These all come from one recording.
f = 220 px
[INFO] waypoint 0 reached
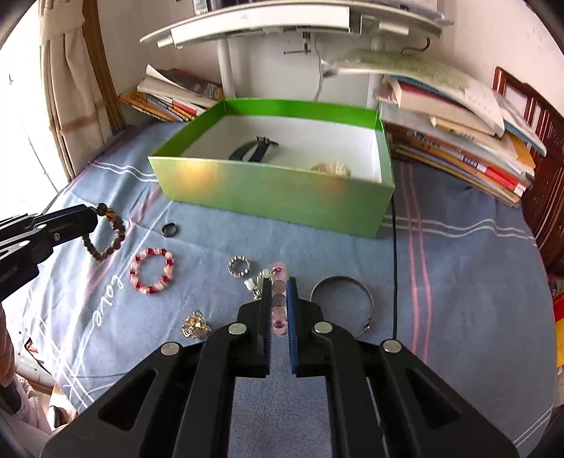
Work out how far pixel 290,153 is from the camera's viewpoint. 340 mm
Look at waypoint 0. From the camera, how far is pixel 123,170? 355 mm
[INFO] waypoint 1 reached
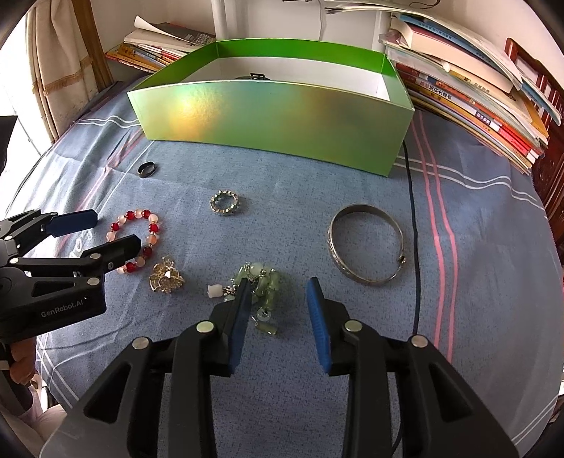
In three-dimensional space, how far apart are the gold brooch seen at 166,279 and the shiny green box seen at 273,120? 144 mm
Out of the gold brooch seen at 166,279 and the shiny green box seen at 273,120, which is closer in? the gold brooch
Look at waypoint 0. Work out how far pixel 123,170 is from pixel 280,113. 325 mm
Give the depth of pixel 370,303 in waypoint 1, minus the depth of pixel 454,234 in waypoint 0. -92 mm
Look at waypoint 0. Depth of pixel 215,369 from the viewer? 56 mm
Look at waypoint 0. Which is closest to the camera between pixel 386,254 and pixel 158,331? pixel 158,331
